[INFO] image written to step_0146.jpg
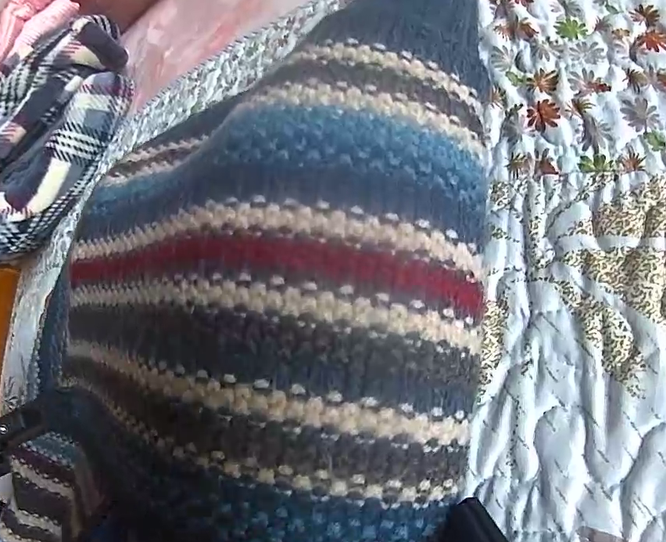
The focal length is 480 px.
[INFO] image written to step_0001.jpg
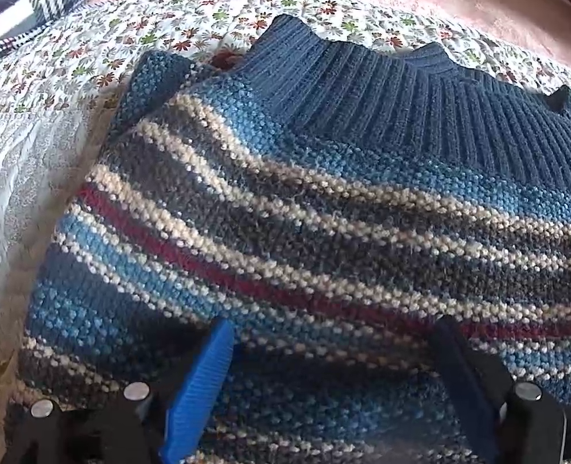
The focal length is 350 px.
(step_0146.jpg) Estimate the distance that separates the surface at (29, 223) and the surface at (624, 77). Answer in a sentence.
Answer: That's roughly 504 millimeters.
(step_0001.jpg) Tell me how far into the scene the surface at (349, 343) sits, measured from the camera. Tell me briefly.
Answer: Close to 113 millimeters.
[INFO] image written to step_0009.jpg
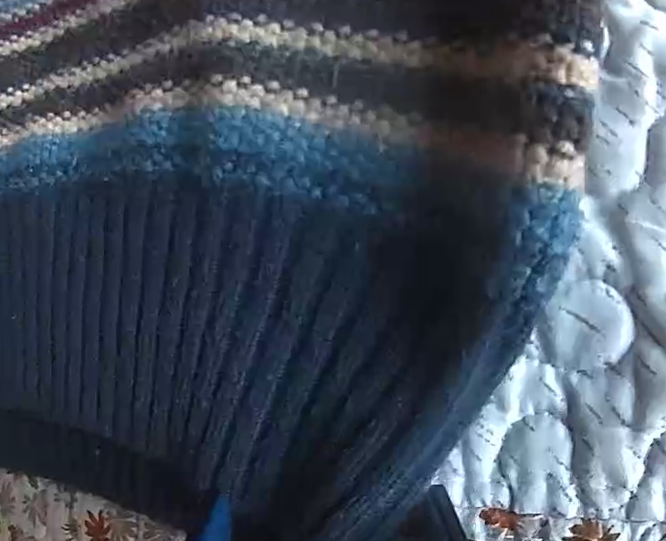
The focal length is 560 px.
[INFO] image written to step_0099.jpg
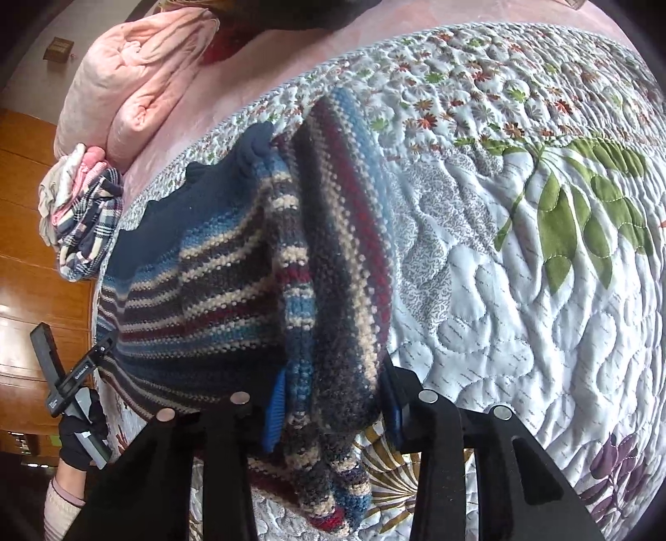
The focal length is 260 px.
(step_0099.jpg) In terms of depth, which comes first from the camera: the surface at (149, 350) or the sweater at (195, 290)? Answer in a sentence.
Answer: The sweater at (195, 290) is closer.
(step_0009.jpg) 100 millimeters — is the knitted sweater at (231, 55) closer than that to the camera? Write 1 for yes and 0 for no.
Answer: 0
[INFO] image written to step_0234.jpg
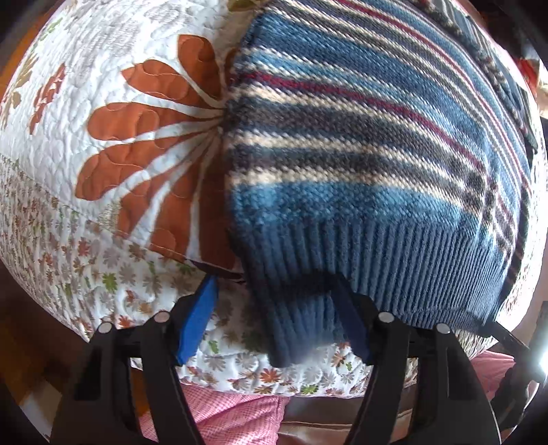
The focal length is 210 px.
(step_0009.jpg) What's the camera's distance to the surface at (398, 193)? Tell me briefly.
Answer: About 118 millimeters.
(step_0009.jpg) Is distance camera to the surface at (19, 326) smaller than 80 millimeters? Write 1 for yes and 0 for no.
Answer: 0
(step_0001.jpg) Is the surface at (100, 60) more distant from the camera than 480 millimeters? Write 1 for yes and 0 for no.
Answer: 0
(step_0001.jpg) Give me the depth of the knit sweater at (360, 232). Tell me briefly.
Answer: Depth: 133 millimeters.
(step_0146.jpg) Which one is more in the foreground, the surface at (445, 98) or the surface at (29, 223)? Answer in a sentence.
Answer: The nearer one is the surface at (445, 98).
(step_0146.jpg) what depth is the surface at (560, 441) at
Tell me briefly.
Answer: Looks like 120 millimeters.
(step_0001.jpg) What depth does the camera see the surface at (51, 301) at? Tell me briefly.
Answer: Estimated at 104 millimeters.
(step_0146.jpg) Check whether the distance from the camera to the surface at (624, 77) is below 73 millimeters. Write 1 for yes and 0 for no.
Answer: 0
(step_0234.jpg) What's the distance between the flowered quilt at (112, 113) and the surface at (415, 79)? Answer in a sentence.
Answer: They're about 186 millimeters apart.
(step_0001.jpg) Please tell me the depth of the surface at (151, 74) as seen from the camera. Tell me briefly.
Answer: 171 millimeters or so.
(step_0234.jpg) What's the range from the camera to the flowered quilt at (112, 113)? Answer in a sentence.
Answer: The depth is 82 millimeters.
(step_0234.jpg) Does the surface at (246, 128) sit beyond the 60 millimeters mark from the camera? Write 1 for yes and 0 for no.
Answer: 1
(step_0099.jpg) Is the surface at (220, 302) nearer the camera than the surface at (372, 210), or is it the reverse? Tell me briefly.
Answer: The surface at (372, 210), it seems.
